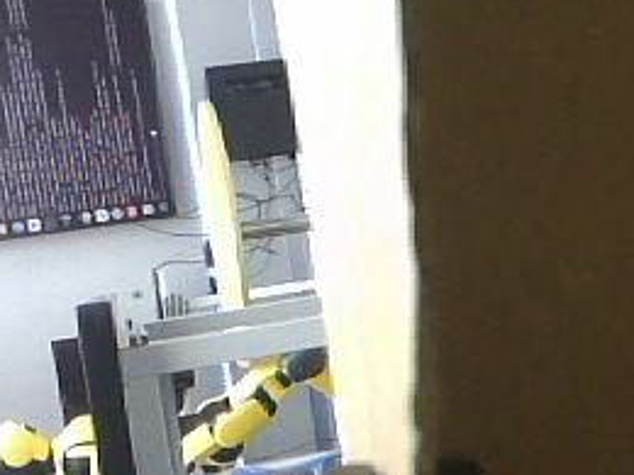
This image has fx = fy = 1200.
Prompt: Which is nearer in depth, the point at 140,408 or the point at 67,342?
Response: the point at 140,408

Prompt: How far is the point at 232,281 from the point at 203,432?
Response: 0.42 metres

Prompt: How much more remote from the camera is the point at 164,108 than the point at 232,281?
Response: 2.42 metres

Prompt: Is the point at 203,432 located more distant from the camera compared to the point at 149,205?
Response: no

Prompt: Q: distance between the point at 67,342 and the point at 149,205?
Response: 0.73 metres

